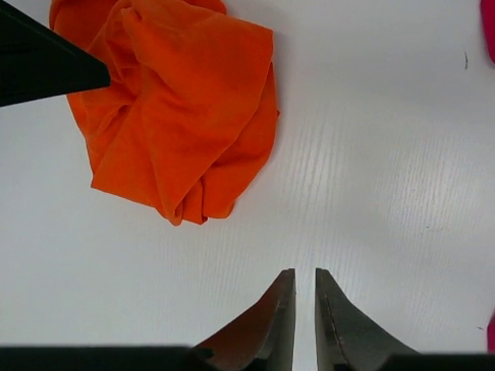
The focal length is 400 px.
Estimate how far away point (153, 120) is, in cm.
29.9
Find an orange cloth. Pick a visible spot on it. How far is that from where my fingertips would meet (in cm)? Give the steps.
Where the fingertips would meet: at (303, 278), depth ≈ 14.9 cm
Orange cloth: at (179, 133), depth ≈ 30.4 cm
Forward = object depth − fingertip depth = 30.4 − 14.9 = 15.5 cm
Right of the fingertips ≈ -9.6 cm
Down from the fingertips ≈ -9.2 cm
Distance = √(forward² + right² + down²) = √(15.5² + (-9.6)² + (-9.2)²) = 20.4 cm
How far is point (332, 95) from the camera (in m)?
0.35
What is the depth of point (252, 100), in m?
0.30
